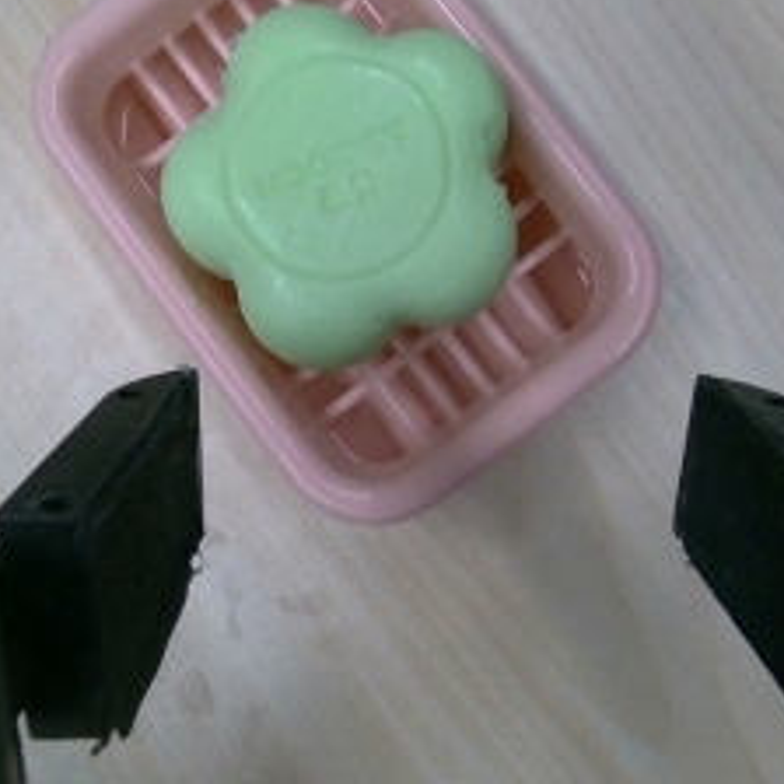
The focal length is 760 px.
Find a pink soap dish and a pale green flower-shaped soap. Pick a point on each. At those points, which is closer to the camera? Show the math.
Pink soap dish: at (379, 432), depth ≈ 16.3 cm
Pale green flower-shaped soap: at (334, 197), depth ≈ 13.0 cm
Depths: 13.0 < 16.3
Closer: pale green flower-shaped soap
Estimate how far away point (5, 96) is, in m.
0.189
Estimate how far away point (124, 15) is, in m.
0.154
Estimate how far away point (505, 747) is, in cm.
17.6
